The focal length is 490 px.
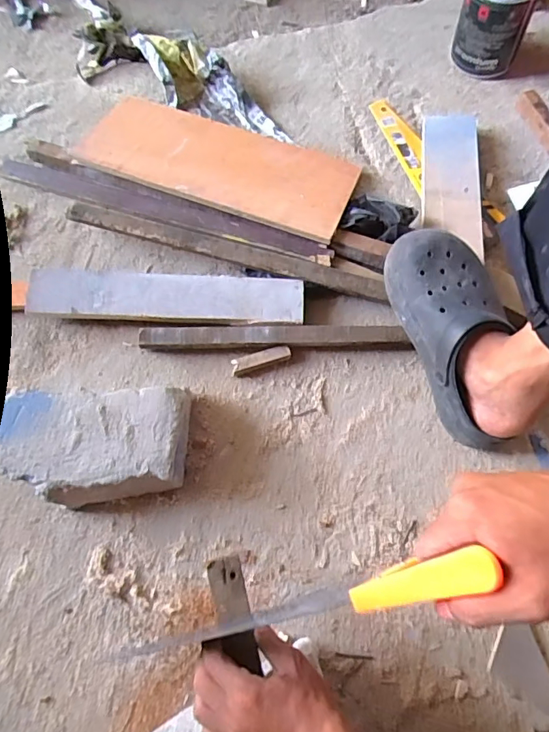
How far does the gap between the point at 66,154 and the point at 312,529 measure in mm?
632

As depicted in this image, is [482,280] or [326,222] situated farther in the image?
[326,222]

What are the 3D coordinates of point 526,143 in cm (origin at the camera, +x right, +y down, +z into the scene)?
(40.4, -35.7, 78.5)

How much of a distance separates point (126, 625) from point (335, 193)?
2.004 ft

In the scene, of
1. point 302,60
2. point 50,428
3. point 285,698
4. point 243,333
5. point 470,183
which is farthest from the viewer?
point 302,60

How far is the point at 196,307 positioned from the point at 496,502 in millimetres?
457

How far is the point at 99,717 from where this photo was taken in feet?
1.668

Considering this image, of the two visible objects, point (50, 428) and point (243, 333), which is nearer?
point (50, 428)

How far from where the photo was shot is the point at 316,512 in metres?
0.584

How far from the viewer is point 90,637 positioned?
0.533 m

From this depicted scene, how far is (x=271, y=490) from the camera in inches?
23.36

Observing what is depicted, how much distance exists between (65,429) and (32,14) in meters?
0.843

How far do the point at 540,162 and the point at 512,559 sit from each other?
2.384 feet

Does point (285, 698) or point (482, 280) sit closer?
point (285, 698)

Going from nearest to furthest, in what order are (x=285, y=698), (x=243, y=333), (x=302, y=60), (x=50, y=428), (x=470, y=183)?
(x=285, y=698) → (x=50, y=428) → (x=243, y=333) → (x=470, y=183) → (x=302, y=60)

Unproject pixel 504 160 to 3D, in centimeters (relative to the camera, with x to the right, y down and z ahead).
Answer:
(36.7, -32.7, 78.0)

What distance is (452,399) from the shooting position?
22.41 inches

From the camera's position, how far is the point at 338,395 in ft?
2.083

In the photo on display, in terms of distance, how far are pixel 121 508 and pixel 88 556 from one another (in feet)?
0.205

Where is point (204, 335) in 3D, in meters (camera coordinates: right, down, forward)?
(-0.089, -0.038, 0.625)

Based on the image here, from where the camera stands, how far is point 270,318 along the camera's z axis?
645 mm

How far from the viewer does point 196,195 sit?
27.07 inches

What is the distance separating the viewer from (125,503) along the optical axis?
1.911 feet
